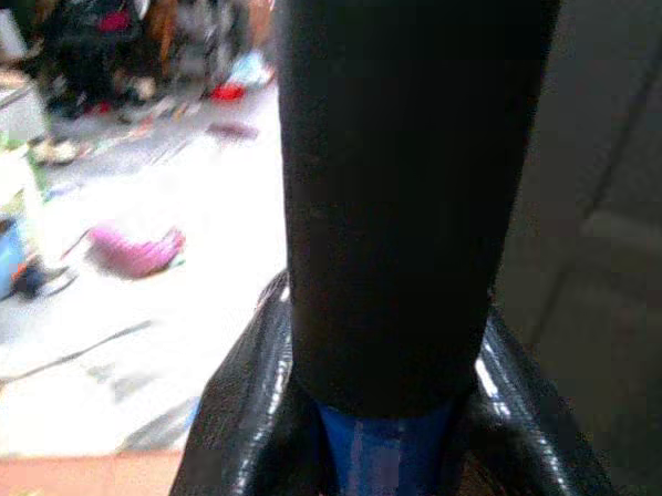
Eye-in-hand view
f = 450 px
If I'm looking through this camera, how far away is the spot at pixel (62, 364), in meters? 1.100 meters
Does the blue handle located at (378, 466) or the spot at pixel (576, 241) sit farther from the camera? the spot at pixel (576, 241)
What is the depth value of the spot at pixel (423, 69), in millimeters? 61 millimeters
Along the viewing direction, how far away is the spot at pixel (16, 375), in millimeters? 1066 millimeters
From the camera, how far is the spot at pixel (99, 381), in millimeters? 1065 millimeters
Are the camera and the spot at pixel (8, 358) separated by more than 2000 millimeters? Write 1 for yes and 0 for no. 0
